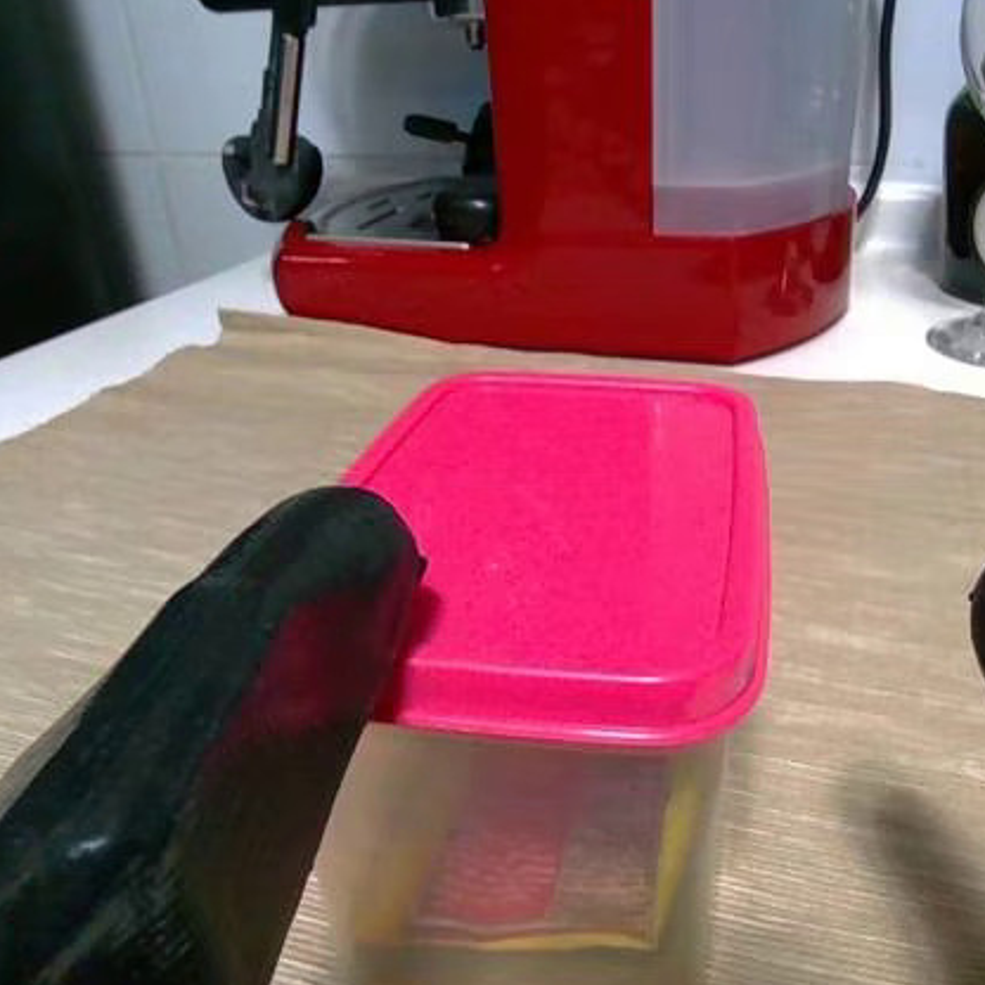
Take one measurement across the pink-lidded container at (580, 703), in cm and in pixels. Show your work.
Physical size: about 4.0 cm
Endpoints: (396, 691), (743, 715)
Size in the image = sqrt((743 - 396)^2 + (715 - 691)^2) = 348 px
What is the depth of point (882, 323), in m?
0.45
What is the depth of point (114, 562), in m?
0.25
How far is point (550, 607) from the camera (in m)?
0.12
